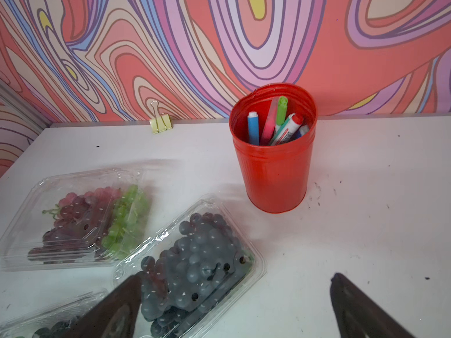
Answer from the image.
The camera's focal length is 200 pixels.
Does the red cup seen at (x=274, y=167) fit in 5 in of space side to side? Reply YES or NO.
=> YES
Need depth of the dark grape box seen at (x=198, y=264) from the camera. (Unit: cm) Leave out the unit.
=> 24.6
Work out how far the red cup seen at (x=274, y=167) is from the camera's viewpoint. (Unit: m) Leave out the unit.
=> 0.239
